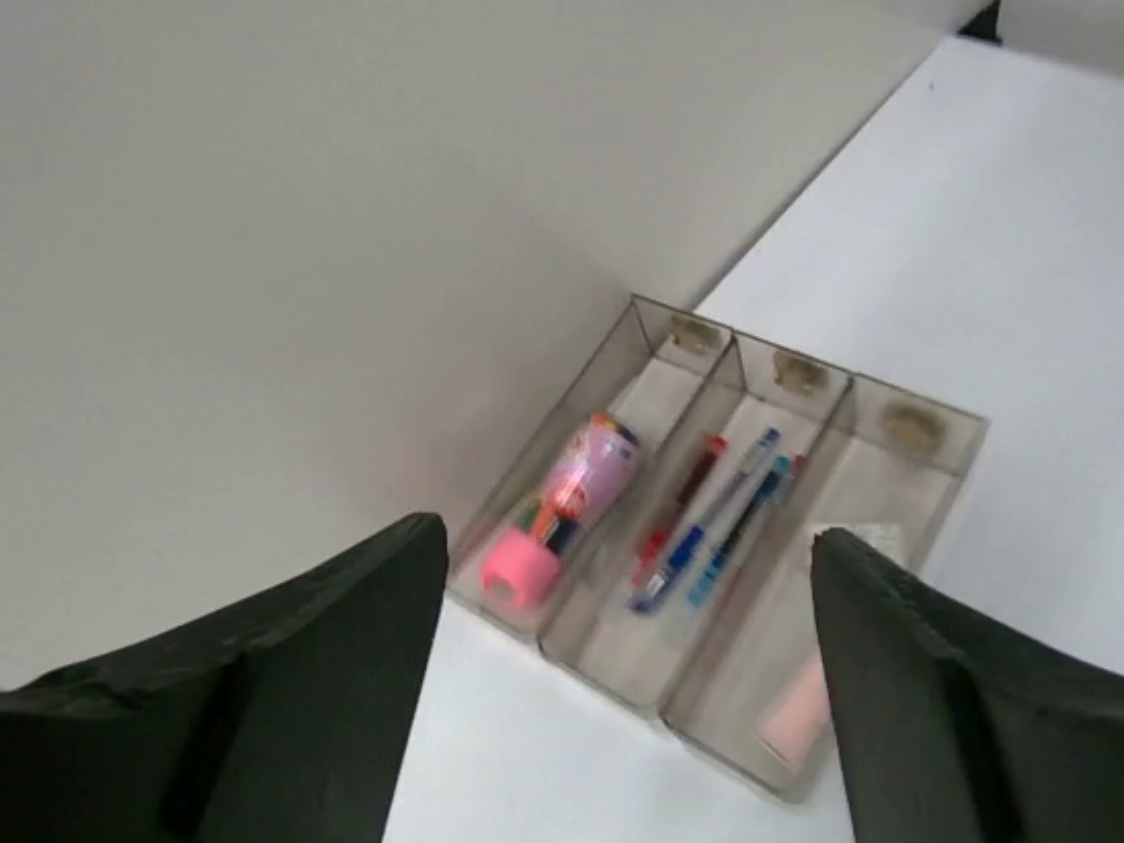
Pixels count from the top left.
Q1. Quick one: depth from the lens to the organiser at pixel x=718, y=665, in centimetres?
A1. It's roughly 46.3 cm from the lens.

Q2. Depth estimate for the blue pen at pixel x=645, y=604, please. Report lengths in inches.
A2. About 19.1 in.

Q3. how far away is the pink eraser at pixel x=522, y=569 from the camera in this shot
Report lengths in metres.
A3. Roughly 0.478 m.

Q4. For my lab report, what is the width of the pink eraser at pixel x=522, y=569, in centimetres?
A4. It's about 4.0 cm across.

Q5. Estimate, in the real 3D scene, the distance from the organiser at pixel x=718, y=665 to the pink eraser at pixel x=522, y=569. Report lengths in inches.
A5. Approximately 5.0 in.

